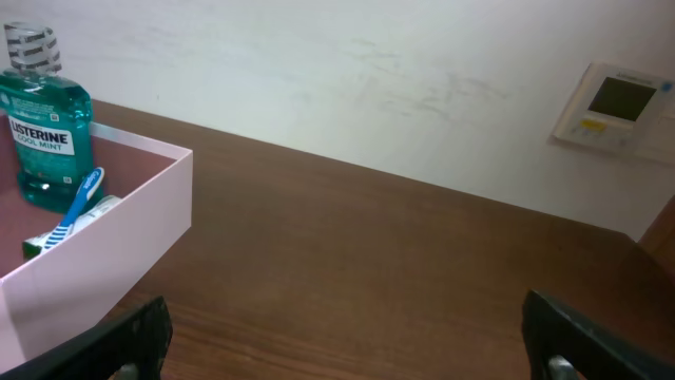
Input: Estimate how far from the lens the spot at pixel (214, 82) is. Tell me briefly.
Output: 587 millimetres or so.
Input: Is the spot at pixel (248, 329) less than 100 millimetres away from where the picture was taken?
Output: nope
Input: Report the point-to-point distance between the spot at pixel (333, 240) and the spot at pixel (175, 106). Tell me briefly.
Output: ~406 millimetres
Input: Check whether the spot at pixel (333, 240) lies at a greater depth than the spot at pixel (574, 54).
Output: nope
